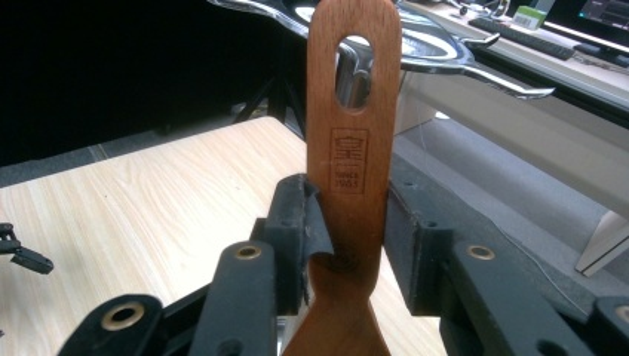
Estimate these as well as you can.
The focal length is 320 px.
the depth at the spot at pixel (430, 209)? 8.1 cm.
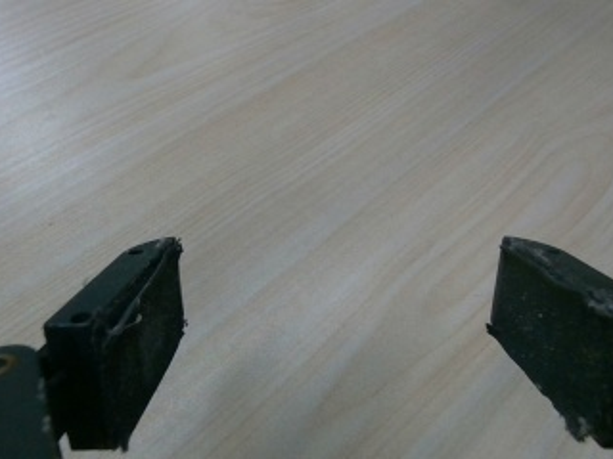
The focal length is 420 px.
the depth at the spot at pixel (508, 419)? 11.8 cm.
